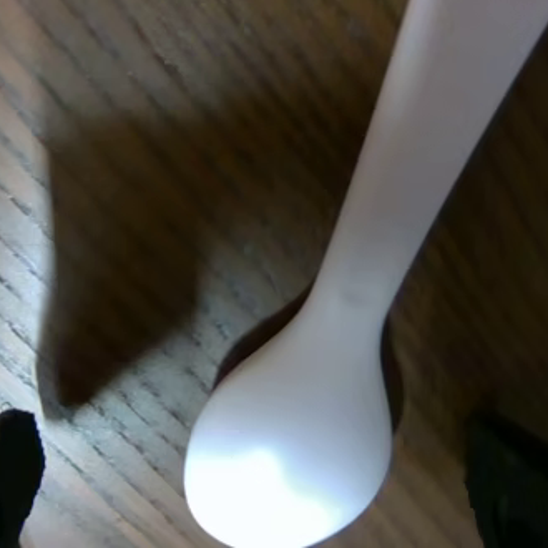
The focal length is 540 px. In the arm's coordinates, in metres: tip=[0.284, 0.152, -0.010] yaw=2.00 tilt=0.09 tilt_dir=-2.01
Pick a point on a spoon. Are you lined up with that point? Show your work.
Spoon: at (289, 442)
Where the gripper would land: (243, 440)
Error right in the picture ≈ 0.009 m
Error up in the picture ≈ 0.003 m
Picture right, in the arm's axes = (cos(yaw), sin(yaw)) = (cos(2.00), sin(2.00)) = (-0.416, 0.909)
Picture up, in the arm's axes = (-sin(yaw), cos(yaw)) = (-0.909, -0.416)
Move = error right × picture right + error up × picture up = 0.009 × (-0.416, 0.909) + 0.003 × (-0.909, -0.416) = (-0.006, 0.007) m
Goal = tip + move = (0.284, 0.152) + (-0.006, 0.007) = (0.278, 0.159) m
Distance to move = √((-0.006)² + 0.007²) = 0.009 m
Lined up (within 0.02 m)? 0.009 < 0.02, so yes
